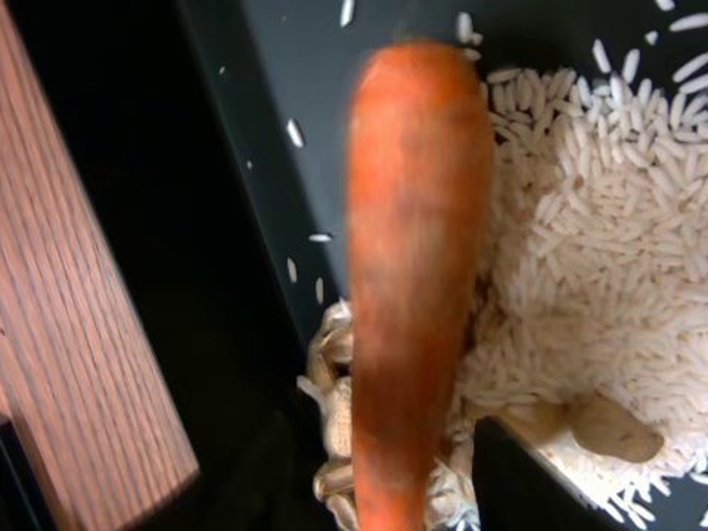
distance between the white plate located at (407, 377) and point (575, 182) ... can't see any white plate
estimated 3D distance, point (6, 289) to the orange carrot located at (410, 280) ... 17.6 cm
